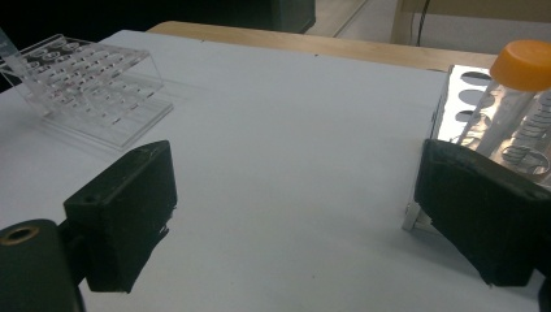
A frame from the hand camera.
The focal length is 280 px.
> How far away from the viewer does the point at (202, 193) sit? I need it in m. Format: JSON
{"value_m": 0.241}
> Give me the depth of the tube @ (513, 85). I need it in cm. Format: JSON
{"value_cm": 10.8}
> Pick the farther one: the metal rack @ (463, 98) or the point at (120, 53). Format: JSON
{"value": "point at (120, 53)"}
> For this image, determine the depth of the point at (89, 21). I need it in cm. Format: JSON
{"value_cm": 87.5}
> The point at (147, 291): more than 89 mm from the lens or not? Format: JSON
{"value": true}
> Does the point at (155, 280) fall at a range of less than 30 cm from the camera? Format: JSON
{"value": true}
